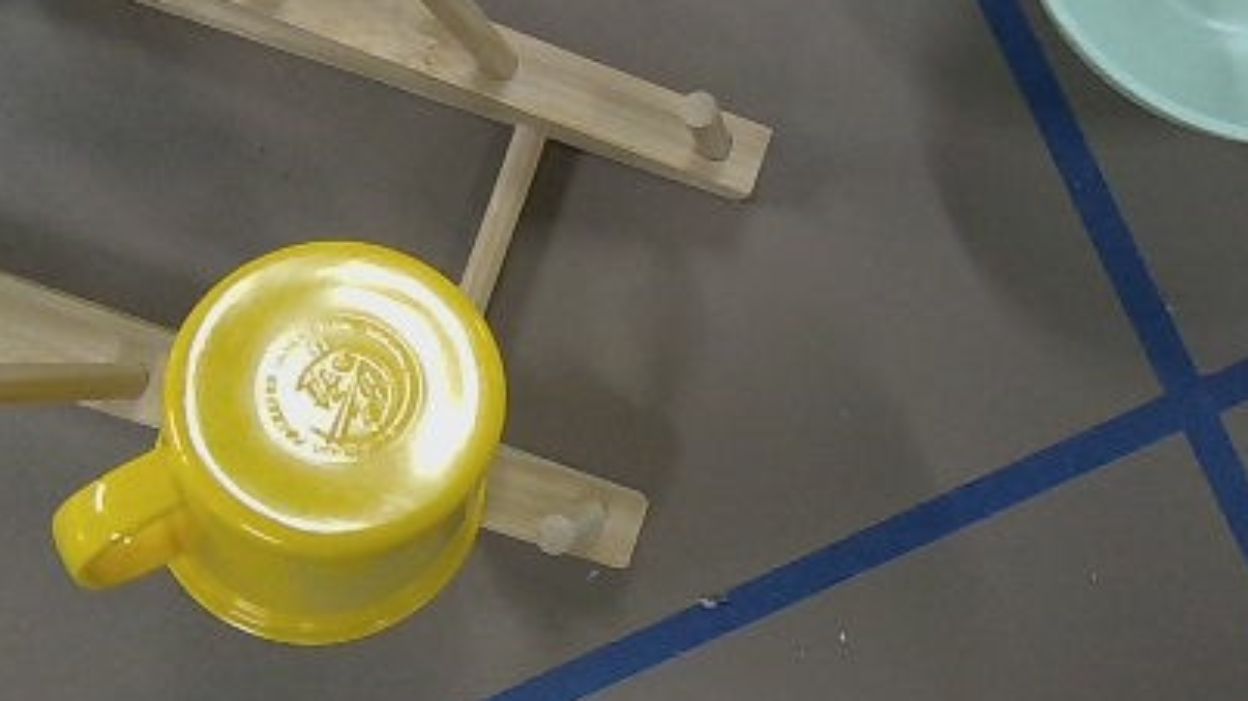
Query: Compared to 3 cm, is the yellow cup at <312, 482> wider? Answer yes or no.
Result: yes
